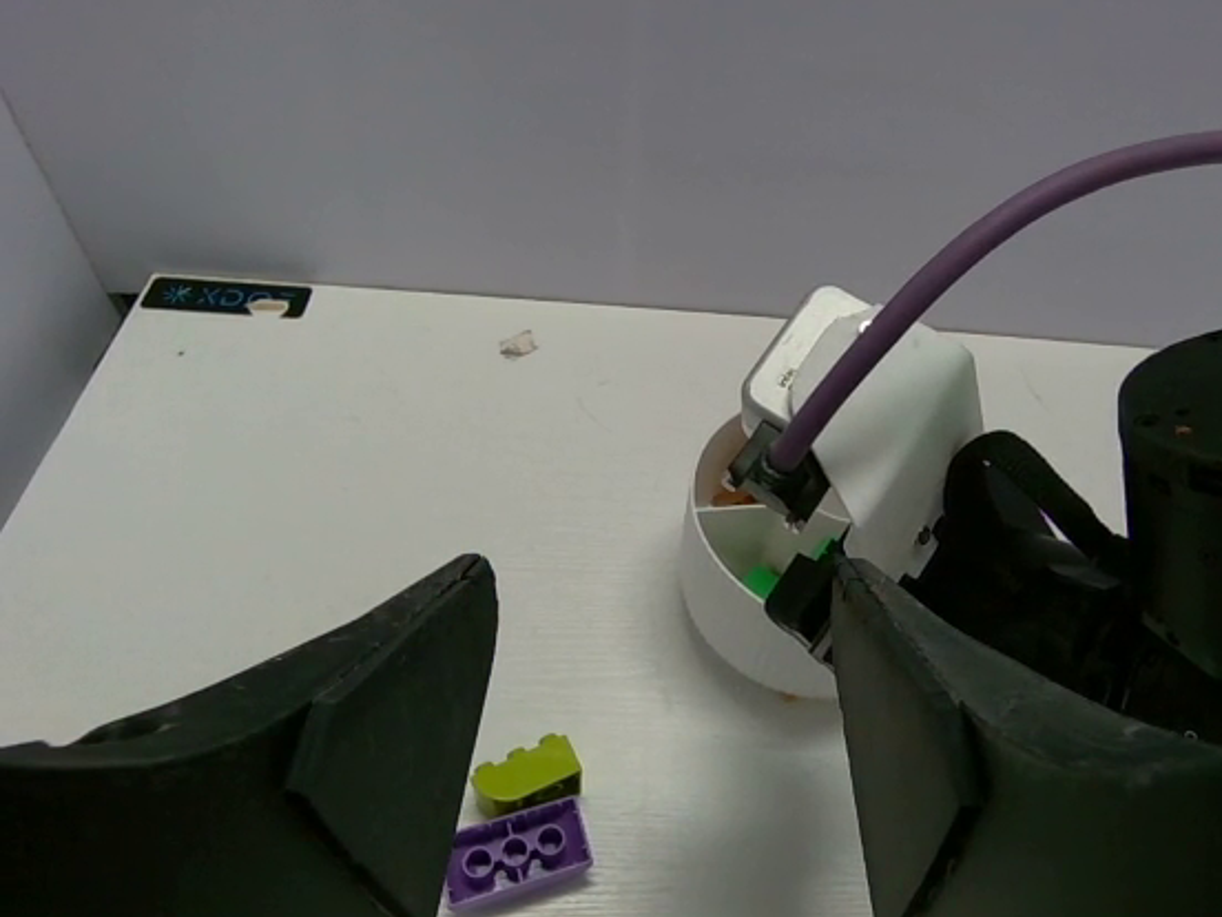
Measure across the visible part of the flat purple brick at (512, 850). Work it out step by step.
Physical size ≈ 3.4 cm
Edges: (502, 816), (524, 890)
Size in pixels = sqrt((524 - 502)^2 + (890 - 816)^2) = 77 px
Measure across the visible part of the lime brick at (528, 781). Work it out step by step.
Physical size ≈ 2.7 cm
Edges: (518, 747), (535, 804)
Size in pixels = sqrt((535 - 518)^2 + (804 - 747)^2) = 59 px
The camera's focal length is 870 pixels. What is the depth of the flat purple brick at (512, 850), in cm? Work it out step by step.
Distance from the camera = focal length * physical size / size in pixels = 870 * 3.4 / 77 = 38.4 cm
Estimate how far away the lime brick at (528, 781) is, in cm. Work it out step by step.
Distance from the camera = focal length * physical size / size in pixels = 870 * 2.7 / 59 = 39.8 cm
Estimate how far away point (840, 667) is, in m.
0.139
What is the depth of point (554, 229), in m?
0.603
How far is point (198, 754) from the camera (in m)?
0.065
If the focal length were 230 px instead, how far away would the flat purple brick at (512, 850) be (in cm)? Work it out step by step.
Distance from the camera = focal length * physical size / size in pixels = 230 * 3.4 / 77 = 10.2 cm
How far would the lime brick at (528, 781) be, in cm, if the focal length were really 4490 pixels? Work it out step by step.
Distance from the camera = focal length * physical size / size in pixels = 4490 * 2.7 / 59 = 205.5 cm
